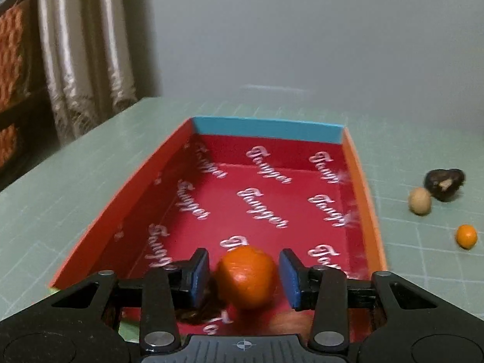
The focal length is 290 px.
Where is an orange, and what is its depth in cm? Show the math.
Pixel: (246, 276)
Edge pixels: (241, 245), (252, 310)
Size in the image = √((252 − 241)² + (310 − 245)²) = 66 px
True size ≈ 3.9 cm
Depth = focal length × true size ÷ size in the image = 290 × 3.9 ÷ 66 = 17.1 cm
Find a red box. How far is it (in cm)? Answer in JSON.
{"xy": [167, 166], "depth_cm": 26.1}
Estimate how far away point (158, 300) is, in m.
0.078
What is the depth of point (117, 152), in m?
0.375
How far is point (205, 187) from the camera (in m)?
0.294
